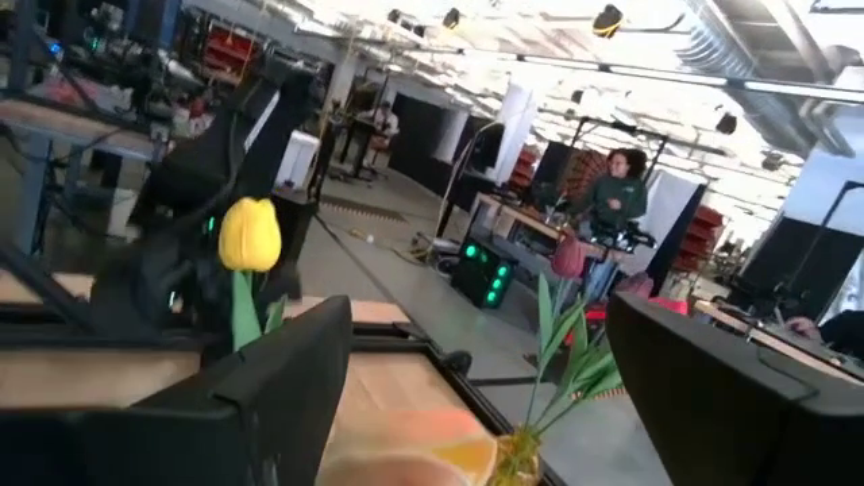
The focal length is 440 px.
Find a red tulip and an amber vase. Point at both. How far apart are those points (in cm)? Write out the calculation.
Red tulip: at (569, 258), depth: about 47.6 cm
Amber vase: at (517, 463), depth: about 47.4 cm
Gap across the image: about 23.1 cm
Depth gap = 47.6 - 47.4 = 0.2 cm
Straight-line distance = sqrt(gap across the image^2 + depth gap^2) = sqrt(23.1^2 + 0.2^2) = 23.1 cm
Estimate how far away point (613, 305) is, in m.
0.100
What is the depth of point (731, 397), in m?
0.065
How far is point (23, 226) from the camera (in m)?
1.475
